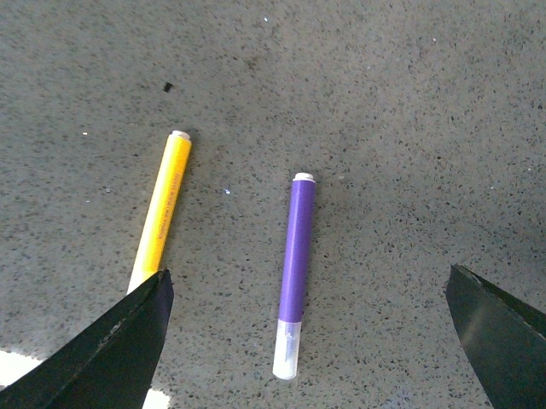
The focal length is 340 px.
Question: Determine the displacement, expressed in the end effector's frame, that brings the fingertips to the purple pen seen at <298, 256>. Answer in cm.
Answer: 0.8 right / 6.8 down / 10.0 forward

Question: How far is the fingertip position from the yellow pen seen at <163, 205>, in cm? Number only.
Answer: 15.2

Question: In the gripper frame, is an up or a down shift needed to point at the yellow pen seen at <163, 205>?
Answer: down

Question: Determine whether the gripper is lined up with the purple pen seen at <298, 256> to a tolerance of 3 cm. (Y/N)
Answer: N

